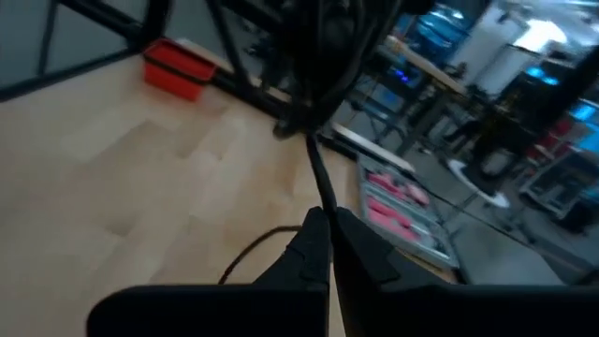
What's the spatial distance between the surface at x=542, y=198 and the surface at x=571, y=236? Tell me briefly.
It comes to 0.62 m.
Of the two, the surface at x=545, y=127 and the surface at x=36, y=147, which is closest to the camera? Tell me briefly.
That's the surface at x=36, y=147.
Is the surface at x=363, y=129 farther from the camera than the surface at x=138, y=165, or is it the other way around? Tell me briefly.
The surface at x=363, y=129, by depth.
Range to the surface at x=542, y=198? Tell me briefly.
It's 3.52 m away.
How far away from the viewer does the surface at x=460, y=68 sit? Tell me briefly.
The camera is 4.55 m from the surface at x=460, y=68.
